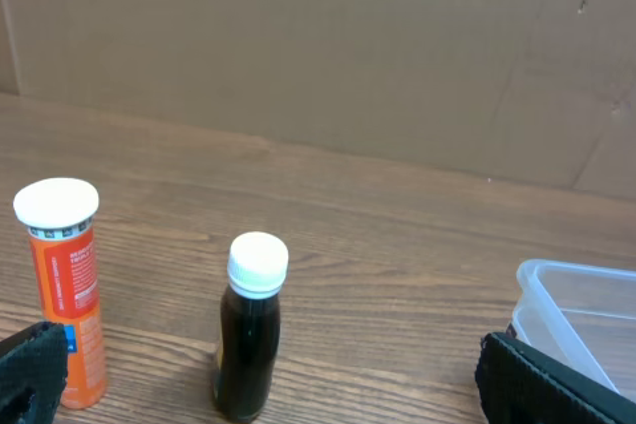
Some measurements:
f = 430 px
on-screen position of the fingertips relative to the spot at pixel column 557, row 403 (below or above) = above
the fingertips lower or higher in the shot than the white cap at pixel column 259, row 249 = lower
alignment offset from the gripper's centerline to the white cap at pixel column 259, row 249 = left: 0.2 inches and down: 1.8 inches
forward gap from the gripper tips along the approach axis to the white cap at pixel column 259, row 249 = 4.3 inches
